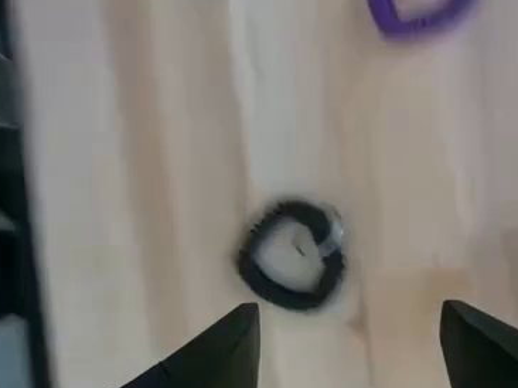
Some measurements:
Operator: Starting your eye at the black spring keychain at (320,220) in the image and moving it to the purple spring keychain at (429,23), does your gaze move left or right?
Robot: right
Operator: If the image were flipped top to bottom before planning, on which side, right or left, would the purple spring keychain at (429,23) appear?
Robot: right
